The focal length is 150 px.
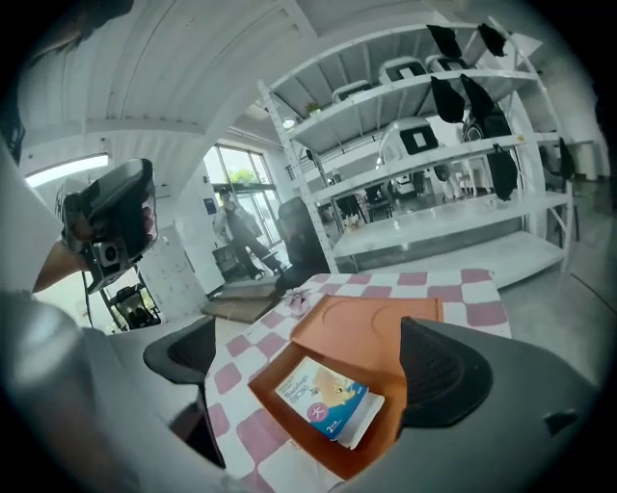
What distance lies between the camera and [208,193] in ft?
9.480

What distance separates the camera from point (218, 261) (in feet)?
8.845

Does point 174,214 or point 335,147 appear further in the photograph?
point 174,214

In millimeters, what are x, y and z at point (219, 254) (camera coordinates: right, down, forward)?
(-1868, 194, 2763)

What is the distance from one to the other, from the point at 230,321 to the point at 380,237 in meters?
1.881

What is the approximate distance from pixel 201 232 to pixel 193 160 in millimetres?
1406

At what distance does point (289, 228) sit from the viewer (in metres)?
1.458

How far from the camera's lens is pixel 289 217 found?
4.723ft

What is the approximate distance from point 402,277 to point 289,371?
0.375 metres

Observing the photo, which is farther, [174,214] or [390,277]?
[174,214]

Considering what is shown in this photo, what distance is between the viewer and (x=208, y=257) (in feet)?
8.383

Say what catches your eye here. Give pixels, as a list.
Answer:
- package (327, 402)

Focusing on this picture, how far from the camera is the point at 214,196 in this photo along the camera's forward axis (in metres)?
2.992

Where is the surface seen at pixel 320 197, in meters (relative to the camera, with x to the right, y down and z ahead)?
(0.064, -0.261, 0.773)

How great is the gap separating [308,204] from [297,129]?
430mm

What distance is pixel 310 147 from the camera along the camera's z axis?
0.931m

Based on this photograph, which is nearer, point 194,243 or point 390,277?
point 390,277

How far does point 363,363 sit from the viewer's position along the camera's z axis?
0.520 feet
